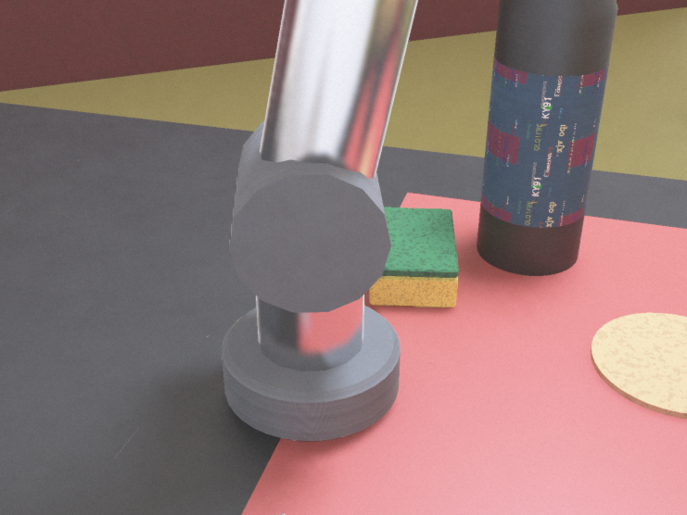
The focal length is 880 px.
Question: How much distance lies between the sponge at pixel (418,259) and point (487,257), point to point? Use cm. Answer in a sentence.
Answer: In the real scene, the sponge at pixel (418,259) and point (487,257) are separated by 7.8 cm, point to point.

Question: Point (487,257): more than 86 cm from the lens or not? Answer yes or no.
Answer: No.

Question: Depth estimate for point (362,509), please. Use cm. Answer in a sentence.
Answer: From the lens, point (362,509) is about 44.7 cm away.

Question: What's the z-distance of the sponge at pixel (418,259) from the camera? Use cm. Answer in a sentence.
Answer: Looking through the camera, the sponge at pixel (418,259) is about 60.0 cm away.

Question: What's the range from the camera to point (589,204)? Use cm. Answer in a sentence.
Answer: The distance from the camera to point (589,204) is 74.0 cm.

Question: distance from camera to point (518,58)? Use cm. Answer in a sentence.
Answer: The camera is separated from point (518,58) by 57.0 cm.

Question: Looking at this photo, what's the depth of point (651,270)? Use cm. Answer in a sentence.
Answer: Point (651,270) has a depth from the camera of 64.7 cm.

